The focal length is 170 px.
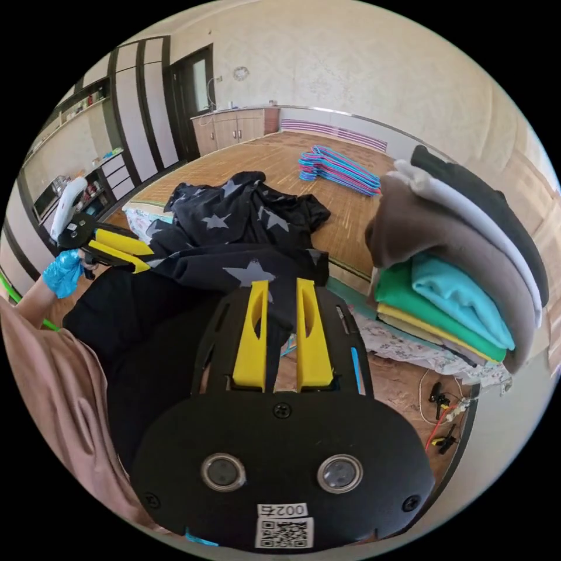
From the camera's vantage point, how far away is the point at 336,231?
652 millimetres

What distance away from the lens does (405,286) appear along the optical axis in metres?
0.27

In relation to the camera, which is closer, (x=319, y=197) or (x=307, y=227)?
(x=307, y=227)

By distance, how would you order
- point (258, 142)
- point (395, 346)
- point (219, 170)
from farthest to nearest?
point (258, 142)
point (219, 170)
point (395, 346)

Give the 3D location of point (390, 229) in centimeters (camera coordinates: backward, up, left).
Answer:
(-19.9, 7.8, -15.4)

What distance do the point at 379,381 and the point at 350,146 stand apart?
10.295 ft

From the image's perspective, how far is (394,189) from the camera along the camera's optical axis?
0.681 feet

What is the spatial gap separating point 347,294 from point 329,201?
0.54 metres

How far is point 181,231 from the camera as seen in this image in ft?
1.88

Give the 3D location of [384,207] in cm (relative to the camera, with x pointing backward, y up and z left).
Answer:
(-20.4, 11.6, -15.1)

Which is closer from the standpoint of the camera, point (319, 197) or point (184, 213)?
point (184, 213)

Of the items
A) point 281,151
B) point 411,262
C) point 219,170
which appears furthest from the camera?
point 281,151

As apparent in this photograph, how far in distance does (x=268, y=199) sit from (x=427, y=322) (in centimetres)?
68.1

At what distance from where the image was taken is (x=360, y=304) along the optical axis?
0.54 m

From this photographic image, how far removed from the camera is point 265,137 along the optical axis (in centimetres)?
198.9

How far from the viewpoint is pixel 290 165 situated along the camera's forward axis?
1.10m

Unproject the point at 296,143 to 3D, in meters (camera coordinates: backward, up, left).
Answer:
(-1.698, 1.857, -0.175)

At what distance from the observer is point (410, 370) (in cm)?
111.3

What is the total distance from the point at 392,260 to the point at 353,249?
0.41 meters

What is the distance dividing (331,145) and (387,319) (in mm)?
2501

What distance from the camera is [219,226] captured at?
0.59m

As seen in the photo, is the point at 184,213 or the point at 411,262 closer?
the point at 411,262

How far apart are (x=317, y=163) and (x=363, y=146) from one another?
237.1 centimetres
